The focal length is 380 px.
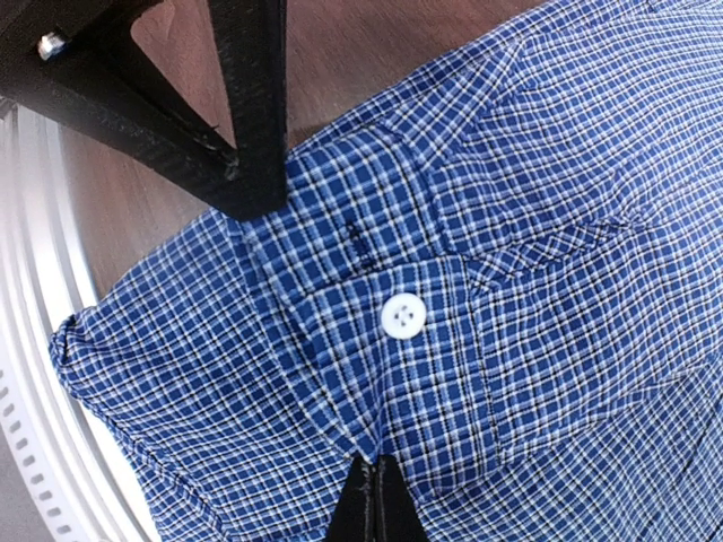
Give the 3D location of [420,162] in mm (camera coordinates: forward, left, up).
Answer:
(113, -16, 32)

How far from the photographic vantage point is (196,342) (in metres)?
0.127

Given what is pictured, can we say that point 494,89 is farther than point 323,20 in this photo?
No

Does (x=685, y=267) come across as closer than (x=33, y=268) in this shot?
Yes

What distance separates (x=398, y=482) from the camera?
0.076 metres

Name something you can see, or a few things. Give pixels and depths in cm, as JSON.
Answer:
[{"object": "button", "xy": [403, 316], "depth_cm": 10.4}]

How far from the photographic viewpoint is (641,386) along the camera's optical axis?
11.3 centimetres

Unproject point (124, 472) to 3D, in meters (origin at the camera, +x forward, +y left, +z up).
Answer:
(0.140, 0.116, -0.097)

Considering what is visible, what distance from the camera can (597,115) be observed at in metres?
0.128

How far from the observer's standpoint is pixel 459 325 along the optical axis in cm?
10.7

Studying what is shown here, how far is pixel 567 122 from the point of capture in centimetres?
12.7

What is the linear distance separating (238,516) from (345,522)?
9.1cm

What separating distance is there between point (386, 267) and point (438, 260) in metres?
0.015

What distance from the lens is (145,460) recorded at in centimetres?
12.5

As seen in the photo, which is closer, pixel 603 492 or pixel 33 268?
pixel 603 492

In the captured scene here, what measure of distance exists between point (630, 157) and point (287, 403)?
0.162 metres

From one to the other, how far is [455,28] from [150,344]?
0.187 m

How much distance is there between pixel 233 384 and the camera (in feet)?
0.411
